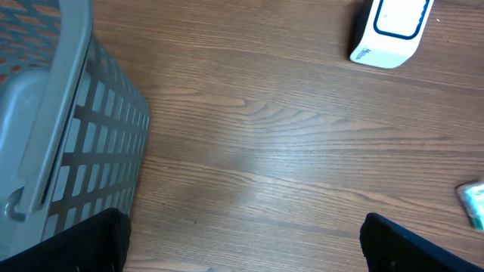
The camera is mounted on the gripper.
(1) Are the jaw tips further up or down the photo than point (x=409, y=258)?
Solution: The jaw tips are further up in the photo.
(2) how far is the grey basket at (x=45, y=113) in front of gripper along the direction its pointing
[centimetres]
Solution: 5.5 centimetres ahead.
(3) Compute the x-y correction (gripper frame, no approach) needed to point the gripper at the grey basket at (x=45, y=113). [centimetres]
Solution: Shift 10.9 centimetres to the left and 2.5 centimetres up.
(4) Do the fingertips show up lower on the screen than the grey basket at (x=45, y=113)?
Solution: Yes.
